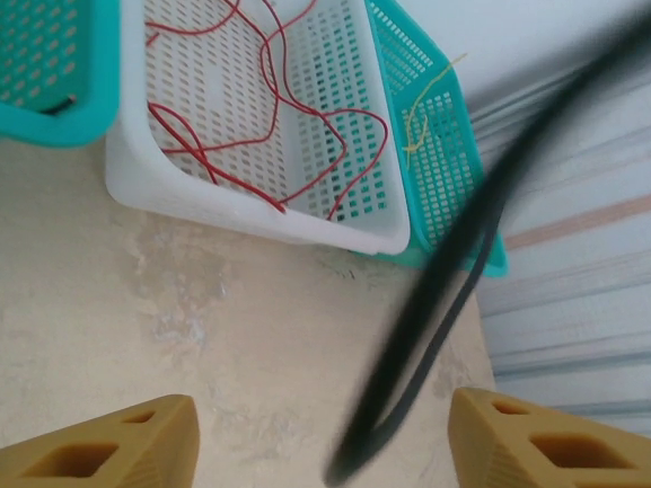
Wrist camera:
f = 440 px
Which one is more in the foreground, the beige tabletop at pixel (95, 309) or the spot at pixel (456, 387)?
The beige tabletop at pixel (95, 309) is nearer the lens.
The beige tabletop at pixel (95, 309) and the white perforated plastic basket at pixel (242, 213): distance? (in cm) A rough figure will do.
Somewhere around 11 centimeters.
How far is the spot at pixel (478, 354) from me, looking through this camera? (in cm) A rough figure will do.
That's 71 centimeters.
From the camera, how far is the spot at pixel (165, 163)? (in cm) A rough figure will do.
The depth is 21 centimeters.
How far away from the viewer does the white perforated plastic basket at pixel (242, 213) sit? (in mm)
It's about 241 millimeters away.
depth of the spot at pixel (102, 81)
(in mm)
Maybe 196 millimeters.
